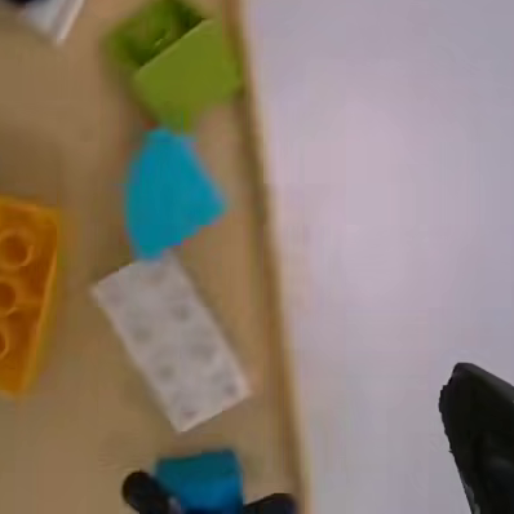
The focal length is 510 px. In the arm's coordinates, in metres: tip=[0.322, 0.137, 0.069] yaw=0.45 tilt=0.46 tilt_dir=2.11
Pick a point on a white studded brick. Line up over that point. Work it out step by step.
White studded brick: at (171, 340)
Going straight down, the gripper lands at: (205, 302)
Error right in the picture ~ -0.013 m
Error up in the picture ~ -0.014 m
Picture right, in the arm's axes = (cos(yaw), sin(yaw)) = (cos(0.45), sin(0.45)) = (0.900, 0.435)
Picture up, in the arm's axes = (-sin(yaw), cos(yaw)) = (-0.435, 0.900)
Move = error right * picture right + error up * picture up = -0.013 * (0.900, 0.435) + (-0.014) * (-0.435, 0.900) = (-0.006, -0.018) m
New position = tip + move = (0.322, 0.137) + (-0.006, -0.018) = (0.316, 0.119) m
Distance to move = sqrt((-0.006)**2 + (-0.018)**2) = 0.019 m
Lined up to begin with (within 0.02 m)? 0.019 < 0.02, so yes
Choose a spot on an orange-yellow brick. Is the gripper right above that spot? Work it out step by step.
Orange-yellow brick: at (1, 293)
Going straight down, the gripper lands at: (205, 302)
Error right in the picture ~ -0.068 m
Error up in the picture ~ 0.007 m
Picture right, in the arm's axes = (cos(yaw), sin(yaw)) = (cos(0.45), sin(0.45)) = (0.900, 0.435)
Picture up, in the arm's axes = (-sin(yaw), cos(yaw)) = (-0.435, 0.900)
Move = error right * picture right + error up * picture up = -0.068 * (0.900, 0.435) + 0.007 * (-0.435, 0.900) = (-0.064, -0.023) m
New position = tip + move = (0.322, 0.137) + (-0.064, -0.023) = (0.258, 0.114) m
Distance to move = sqrt((-0.064)**2 + (-0.023)**2) = 0.068 m
Lined up (within 0.02 m)? 0.068 >= 0.02, so no
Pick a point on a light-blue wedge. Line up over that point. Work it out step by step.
Light-blue wedge: at (171, 191)
Going straight down, the gripper lands at: (205, 302)
Error right in the picture ~ -0.010 m
Error up in the picture ~ 0.041 m
Picture right, in the arm's axes = (cos(yaw), sin(yaw)) = (cos(0.45), sin(0.45)) = (0.900, 0.435)
Picture up, in the arm's axes = (-sin(yaw), cos(yaw)) = (-0.435, 0.900)
Move = error right * picture right + error up * picture up = -0.010 * (0.900, 0.435) + 0.041 * (-0.435, 0.900) = (-0.027, 0.033) m
New position = tip + move = (0.322, 0.137) + (-0.027, 0.033) = (0.295, 0.170) m
Distance to move = sqrt((-0.027)**2 + 0.033**2) = 0.043 m
Lined up to begin with (within 0.02 m)? 0.043 >= 0.02, so no
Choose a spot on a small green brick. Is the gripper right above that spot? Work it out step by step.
Small green brick: at (187, 75)
Going straight down, the gripper lands at: (205, 302)
Error right in the picture ~ -0.004 m
Error up in the picture ~ 0.079 m
Picture right, in the arm's axes = (cos(yaw), sin(yaw)) = (cos(0.45), sin(0.45)) = (0.900, 0.435)
Picture up, in the arm's axes = (-sin(yaw), cos(yaw)) = (-0.435, 0.900)
Move = error right * picture right + error up * picture up = -0.004 * (0.900, 0.435) + 0.079 * (-0.435, 0.900) = (-0.038, 0.069) m
New position = tip + move = (0.322, 0.137) + (-0.038, 0.069) = (0.284, 0.206) m
Distance to move = sqrt((-0.038)**2 + 0.069**2) = 0.079 m
Lined up (within 0.02 m)? 0.079 >= 0.02, so no
